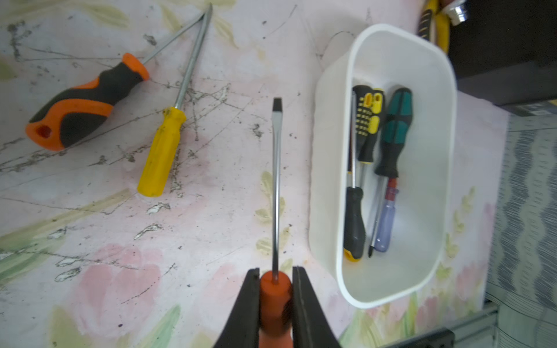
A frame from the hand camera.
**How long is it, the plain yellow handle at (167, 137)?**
2.7 inches

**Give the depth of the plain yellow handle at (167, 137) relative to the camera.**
6.0 inches

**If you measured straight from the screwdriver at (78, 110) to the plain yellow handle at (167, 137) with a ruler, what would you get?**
2.0 inches

